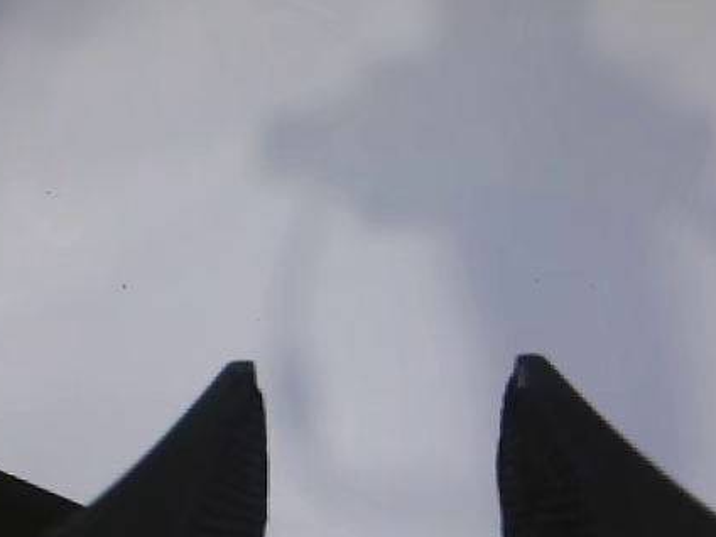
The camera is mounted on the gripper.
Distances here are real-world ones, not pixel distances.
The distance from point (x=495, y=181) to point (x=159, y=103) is 14 cm.
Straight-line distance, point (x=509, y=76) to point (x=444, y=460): 15 cm.
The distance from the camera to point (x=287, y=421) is 32 cm.
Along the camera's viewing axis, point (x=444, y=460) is 32 cm out.
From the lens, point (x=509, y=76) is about 32 cm away.
